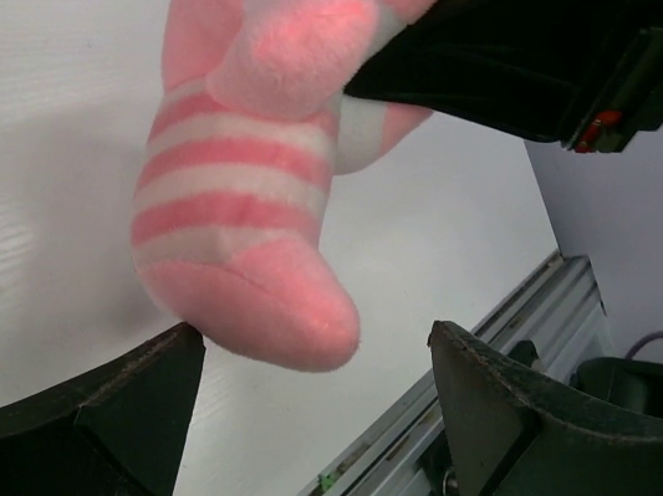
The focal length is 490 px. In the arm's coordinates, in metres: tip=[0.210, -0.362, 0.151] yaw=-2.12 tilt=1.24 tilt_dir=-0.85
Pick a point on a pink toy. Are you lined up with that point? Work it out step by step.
Pink toy: at (255, 127)
Where the gripper would land if it went straight down: (316, 330)
Gap right in the image ≈ -0.033 m
Gap up in the image ≈ 0.052 m
Image right, in the arm's axes = (cos(yaw), sin(yaw)) = (cos(-2.12), sin(-2.12)) = (-0.522, -0.853)
Image up, in the arm's axes = (-sin(yaw), cos(yaw)) = (0.853, -0.522)
Move = gap right × image right + gap up × image up = -0.033 × (-0.522, -0.853) + 0.052 × (0.853, -0.522) = (0.062, 0.001) m
New position = tip + move = (0.210, -0.362) + (0.062, 0.001) = (0.272, -0.361) m
Length of the move = √(0.062² + 0.001²) = 0.062 m
Lined up (within 0.02 m)? 0.062 ≥ 0.02, so no
